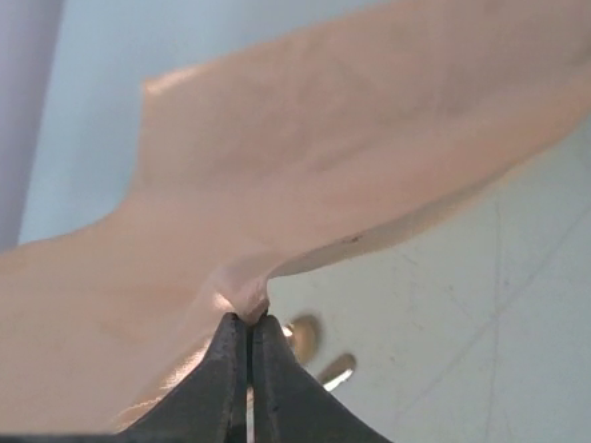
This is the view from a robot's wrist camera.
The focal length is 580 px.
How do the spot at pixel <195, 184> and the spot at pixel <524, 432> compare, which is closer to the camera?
The spot at pixel <524, 432>
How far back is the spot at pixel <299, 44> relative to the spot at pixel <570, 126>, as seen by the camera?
6.2 inches
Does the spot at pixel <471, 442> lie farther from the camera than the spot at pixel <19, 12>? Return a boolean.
False
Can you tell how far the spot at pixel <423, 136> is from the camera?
18.2 inches
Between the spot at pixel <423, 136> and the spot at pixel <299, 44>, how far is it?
6.6 inches
